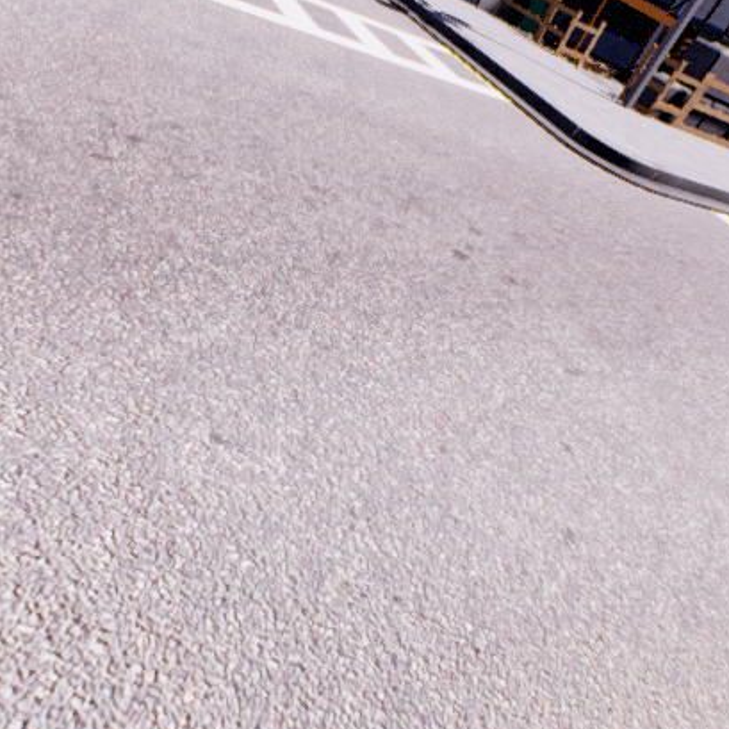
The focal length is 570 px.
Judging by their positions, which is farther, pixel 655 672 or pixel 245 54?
pixel 245 54

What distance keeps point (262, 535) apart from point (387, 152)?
4.88 meters

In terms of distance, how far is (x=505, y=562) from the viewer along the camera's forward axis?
8.32 feet

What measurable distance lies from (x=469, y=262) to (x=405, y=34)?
30.2ft

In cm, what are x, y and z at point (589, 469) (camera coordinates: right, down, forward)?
(128, 61, 330)

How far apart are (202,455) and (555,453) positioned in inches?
79.1

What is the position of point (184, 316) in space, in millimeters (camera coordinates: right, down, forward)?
(-932, -242, 2913)

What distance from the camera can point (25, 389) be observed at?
87.3 inches

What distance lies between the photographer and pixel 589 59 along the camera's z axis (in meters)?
20.1

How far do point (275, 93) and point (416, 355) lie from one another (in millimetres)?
4012

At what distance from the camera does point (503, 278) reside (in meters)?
4.81

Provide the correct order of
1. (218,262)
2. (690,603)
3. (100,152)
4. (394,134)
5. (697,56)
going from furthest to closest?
1. (697,56)
2. (394,134)
3. (100,152)
4. (218,262)
5. (690,603)

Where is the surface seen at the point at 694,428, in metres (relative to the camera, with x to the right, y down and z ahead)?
(2.34, 0.47, 4.16)

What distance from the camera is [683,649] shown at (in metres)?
2.57

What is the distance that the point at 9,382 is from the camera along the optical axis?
2.21m

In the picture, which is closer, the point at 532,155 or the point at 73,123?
the point at 73,123

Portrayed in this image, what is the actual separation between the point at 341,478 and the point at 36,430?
4.07 feet

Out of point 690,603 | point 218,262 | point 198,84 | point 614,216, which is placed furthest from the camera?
point 614,216

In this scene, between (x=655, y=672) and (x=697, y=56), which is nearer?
(x=655, y=672)

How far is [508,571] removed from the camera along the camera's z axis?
98.7 inches

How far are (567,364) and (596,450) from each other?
837 mm

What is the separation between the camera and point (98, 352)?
2.51m

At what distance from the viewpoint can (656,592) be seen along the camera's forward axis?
2774 millimetres
